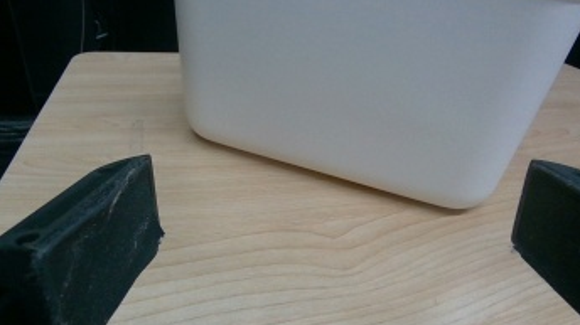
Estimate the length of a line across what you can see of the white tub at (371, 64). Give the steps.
Physical size: about 23.5 cm
Edge pixels: (180, 45), (544, 97)
Apparent size = sqrt((544 - 180)^2 + (97 - 45)^2) = 368 px
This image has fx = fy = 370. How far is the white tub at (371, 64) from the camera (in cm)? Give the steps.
Depth = focal length * physical size / apparent size = 370 * 23.5 / 368 = 23.6 cm
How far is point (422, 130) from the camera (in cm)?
23.1
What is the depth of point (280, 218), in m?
0.24
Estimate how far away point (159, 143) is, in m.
0.29
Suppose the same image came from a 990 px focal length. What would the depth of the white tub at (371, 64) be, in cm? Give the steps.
Depth = focal length * physical size / apparent size = 990 * 23.5 / 368 = 63.2 cm
